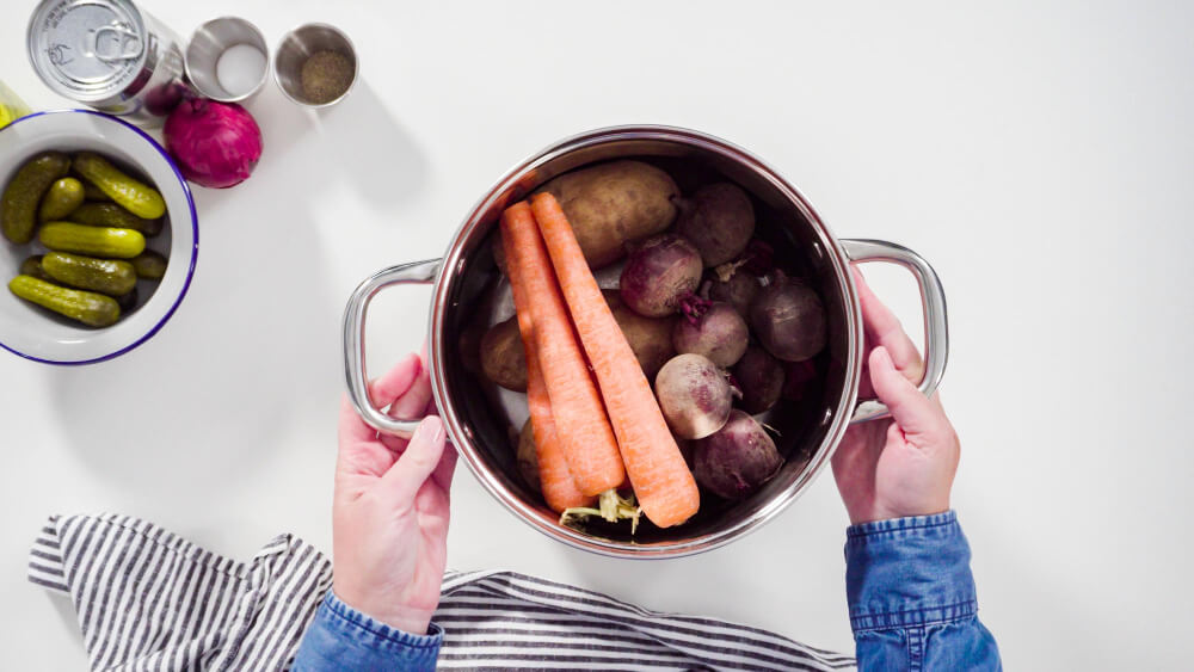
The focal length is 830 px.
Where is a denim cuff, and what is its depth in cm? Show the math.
Position in the image: (909, 572)
Endpoints: (845, 581), (968, 565)
Span in pixels = √((968 - 845)² + (581 - 565)²) = 124 px
Real span ≈ 7.6 cm
Depth = focal length × real span / span in pixels = 830 × 7.6 / 124 = 50.9 cm
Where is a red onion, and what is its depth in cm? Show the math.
Position in the image: (213, 142)
Endpoints: (168, 117), (256, 166)
Span in pixels = √((256 - 168)² + (166 - 117)²) = 101 px
Real span ≈ 6.9 cm
Depth = focal length × real span / span in pixels = 830 × 6.9 / 101 = 56.7 cm
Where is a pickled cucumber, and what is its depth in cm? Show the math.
Position in the image: (68, 301)
Endpoints: (8, 283), (119, 316)
Span in pixels = √((119 - 8)² + (316 - 283)²) = 116 px
Real span ≈ 7.7 cm
Depth = focal length × real span / span in pixels = 830 × 7.7 / 116 = 55.1 cm
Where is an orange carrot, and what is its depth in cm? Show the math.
Position in the image: (620, 380)
Endpoints: (539, 193), (679, 521)
Span in pixels = √((679 - 539)² + (521 - 193)²) = 357 px
Real span ≈ 22.3 cm
Depth = focal length × real span / span in pixels = 830 × 22.3 / 357 = 51.8 cm
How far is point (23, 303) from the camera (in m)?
0.553
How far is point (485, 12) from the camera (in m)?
0.618
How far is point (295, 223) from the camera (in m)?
0.611
